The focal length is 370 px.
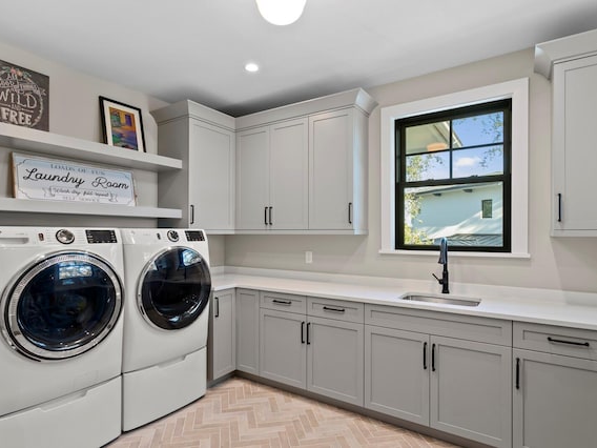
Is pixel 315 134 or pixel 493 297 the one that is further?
pixel 315 134

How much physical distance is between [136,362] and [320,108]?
2.38 m

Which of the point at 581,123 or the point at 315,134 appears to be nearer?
the point at 581,123

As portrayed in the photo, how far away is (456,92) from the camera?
283 cm

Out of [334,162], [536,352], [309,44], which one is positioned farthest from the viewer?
[334,162]

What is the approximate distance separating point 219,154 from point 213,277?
1261mm

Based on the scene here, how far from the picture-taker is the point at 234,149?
3.70m

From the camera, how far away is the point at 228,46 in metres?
2.56

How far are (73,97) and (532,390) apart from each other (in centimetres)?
369

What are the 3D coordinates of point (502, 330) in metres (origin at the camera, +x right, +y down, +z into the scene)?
(1.17, 0.61, 2.09)

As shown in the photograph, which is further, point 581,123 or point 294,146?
point 294,146

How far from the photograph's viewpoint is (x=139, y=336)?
2.43 meters

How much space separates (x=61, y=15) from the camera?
2.21m

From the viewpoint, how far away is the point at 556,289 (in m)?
2.43

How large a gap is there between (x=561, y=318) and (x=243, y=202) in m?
2.68

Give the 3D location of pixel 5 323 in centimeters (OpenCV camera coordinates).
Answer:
(-145, 49, 183)

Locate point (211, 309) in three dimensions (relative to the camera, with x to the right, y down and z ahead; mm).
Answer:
(-712, 704, 3032)

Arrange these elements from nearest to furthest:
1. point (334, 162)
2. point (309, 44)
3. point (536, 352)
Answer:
point (536, 352) → point (309, 44) → point (334, 162)

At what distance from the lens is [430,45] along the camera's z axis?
2537 millimetres

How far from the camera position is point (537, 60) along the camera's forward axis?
2293 mm

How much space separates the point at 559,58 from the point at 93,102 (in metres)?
3.33

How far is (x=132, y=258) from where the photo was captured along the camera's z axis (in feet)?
7.90

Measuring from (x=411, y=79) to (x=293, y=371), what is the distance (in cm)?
255
